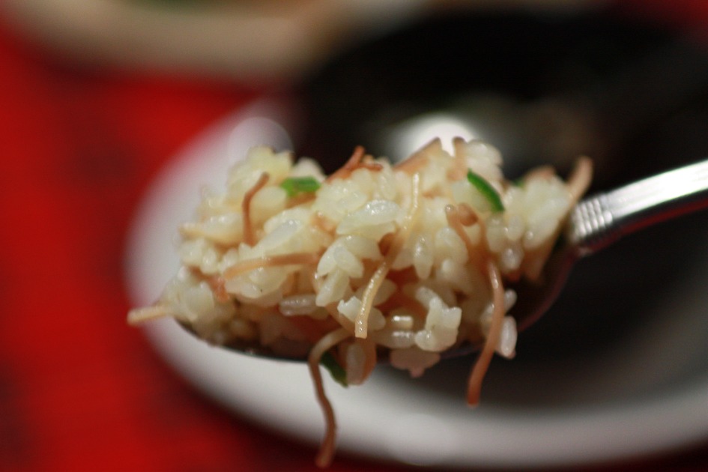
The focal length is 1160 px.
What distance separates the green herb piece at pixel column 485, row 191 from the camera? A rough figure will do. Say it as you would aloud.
Sixteen centimetres.
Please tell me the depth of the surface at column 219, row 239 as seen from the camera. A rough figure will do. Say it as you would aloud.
Seventeen centimetres.
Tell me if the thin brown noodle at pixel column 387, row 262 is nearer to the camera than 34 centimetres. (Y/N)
Y.
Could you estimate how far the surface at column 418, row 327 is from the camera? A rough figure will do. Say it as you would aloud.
Sixteen centimetres.
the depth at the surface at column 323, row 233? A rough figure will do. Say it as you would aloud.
Sixteen centimetres.
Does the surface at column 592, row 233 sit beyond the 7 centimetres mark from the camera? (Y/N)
Y.
